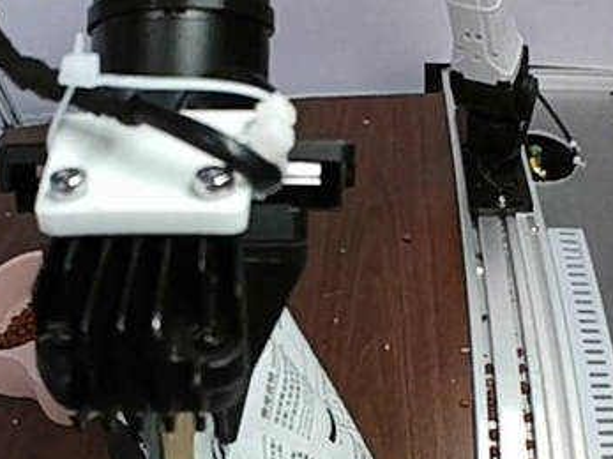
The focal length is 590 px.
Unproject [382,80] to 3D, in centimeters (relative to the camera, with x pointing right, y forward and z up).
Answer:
(11.3, 85.9, 22.1)

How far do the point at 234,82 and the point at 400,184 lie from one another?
1.705 ft

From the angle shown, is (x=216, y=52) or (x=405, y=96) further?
(x=405, y=96)

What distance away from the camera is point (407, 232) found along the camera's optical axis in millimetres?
610

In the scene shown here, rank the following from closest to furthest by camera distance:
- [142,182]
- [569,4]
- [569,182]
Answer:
[142,182] → [569,182] → [569,4]

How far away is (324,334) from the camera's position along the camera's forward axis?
20.86 inches

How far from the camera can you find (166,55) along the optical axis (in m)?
0.16

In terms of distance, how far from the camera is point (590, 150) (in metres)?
0.67

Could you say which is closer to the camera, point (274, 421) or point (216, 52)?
point (216, 52)

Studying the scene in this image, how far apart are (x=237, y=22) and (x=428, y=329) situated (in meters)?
0.41

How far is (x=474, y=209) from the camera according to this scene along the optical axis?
61.5cm

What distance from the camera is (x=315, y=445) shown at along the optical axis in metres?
0.25

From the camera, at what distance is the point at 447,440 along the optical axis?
43.8cm

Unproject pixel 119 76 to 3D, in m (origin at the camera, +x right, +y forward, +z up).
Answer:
(-0.052, 0.157, 0.043)

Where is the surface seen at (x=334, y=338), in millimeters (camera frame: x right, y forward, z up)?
(25, 524, -97)

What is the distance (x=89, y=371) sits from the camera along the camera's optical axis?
89 mm

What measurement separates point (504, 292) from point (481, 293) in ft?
0.07

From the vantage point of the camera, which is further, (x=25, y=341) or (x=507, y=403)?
(x=25, y=341)

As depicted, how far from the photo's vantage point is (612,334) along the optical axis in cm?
48.2

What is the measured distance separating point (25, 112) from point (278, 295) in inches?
36.96

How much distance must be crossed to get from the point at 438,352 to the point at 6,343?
42.5 cm

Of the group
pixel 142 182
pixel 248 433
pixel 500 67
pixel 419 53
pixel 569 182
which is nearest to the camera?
pixel 142 182

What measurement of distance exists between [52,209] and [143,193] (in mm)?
18
